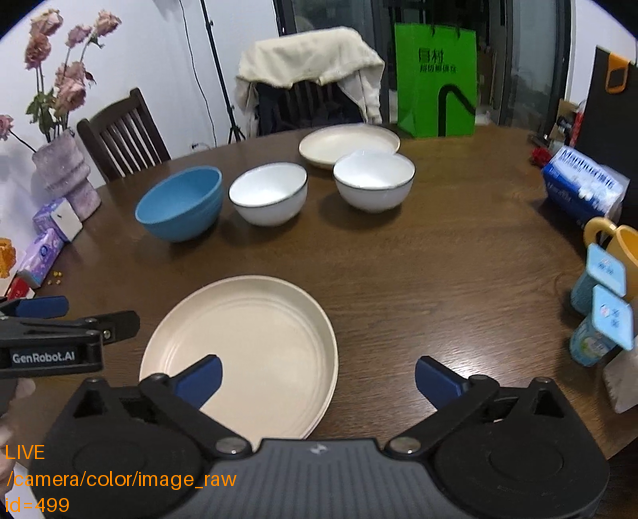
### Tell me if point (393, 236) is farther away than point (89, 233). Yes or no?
no

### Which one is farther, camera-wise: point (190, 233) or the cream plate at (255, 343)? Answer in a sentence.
Point (190, 233) lies farther out.

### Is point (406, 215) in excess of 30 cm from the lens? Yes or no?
yes

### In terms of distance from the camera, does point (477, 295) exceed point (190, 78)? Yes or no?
no

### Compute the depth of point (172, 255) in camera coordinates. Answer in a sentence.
Its depth is about 41.6 cm.

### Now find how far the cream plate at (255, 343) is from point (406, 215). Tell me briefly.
About 27.3 cm.

